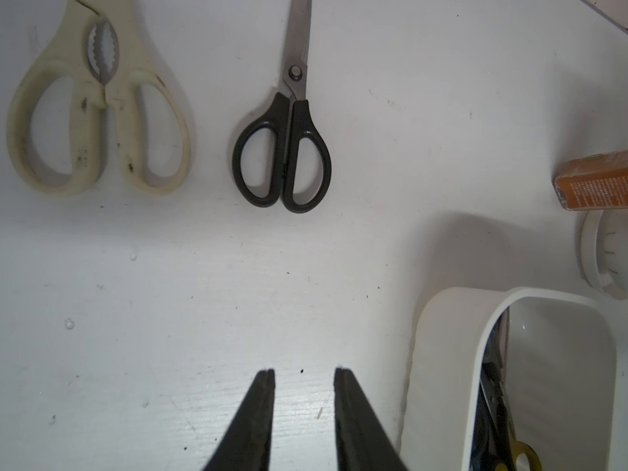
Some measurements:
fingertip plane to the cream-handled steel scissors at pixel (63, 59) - 0.098 meters
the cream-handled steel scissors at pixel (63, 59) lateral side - Left
